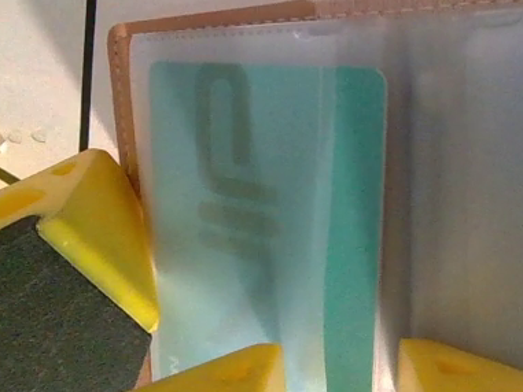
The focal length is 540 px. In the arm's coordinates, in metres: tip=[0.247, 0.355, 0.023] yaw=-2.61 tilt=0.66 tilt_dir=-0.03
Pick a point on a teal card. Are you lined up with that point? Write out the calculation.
Teal card: at (260, 192)
Going straight down, the gripper lands at: (360, 353)
Offset right in the picture ≈ -0.020 m
Offset up in the picture ≈ 0.029 m
Picture right, in the arm's axes = (cos(yaw), sin(yaw)) = (cos(-2.61), sin(-2.61)) = (-0.862, -0.507)
Picture up, in the arm's axes = (-sin(yaw), cos(yaw)) = (0.507, -0.862)
Move = offset right × picture right + offset up × picture up = -0.020 × (-0.862, -0.507) + 0.029 × (0.507, -0.862) = (0.032, -0.015) m
Target = tip + move = (0.247, 0.355) + (0.032, -0.015) = (0.279, 0.340) m
Length of the move = √(0.032² + (-0.015)²) = 0.035 m
Lined up (within 0.02 m)? 0.035 ≥ 0.02, so no
